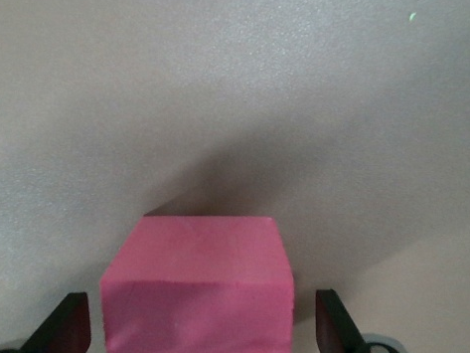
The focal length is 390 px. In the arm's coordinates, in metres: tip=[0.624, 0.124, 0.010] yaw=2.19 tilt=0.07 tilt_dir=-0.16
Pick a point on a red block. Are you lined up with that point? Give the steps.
Red block: at (196, 298)
Spot straight below the gripper: (203, 295)
Gap right in the picture ≈ 0.002 m
Gap up in the picture ≈ 0.023 m
Picture right, in the arm's axes = (cos(yaw), sin(yaw)) = (cos(2.19), sin(2.19)) = (-0.580, 0.814)
Picture up, in the arm's axes = (-sin(yaw), cos(yaw)) = (-0.814, -0.580)
Move = gap right × picture right + gap up × picture up = 0.002 × (-0.580, 0.814) + 0.023 × (-0.814, -0.580) = (-0.020, -0.012) m
Goal = tip + move = (0.624, 0.124) + (-0.020, -0.012) = (0.604, 0.112) m
Length of the move = √((-0.020)² + (-0.012)²) = 0.023 m
Lined up (within 0.02 m)? 0.023 ≥ 0.02, so no
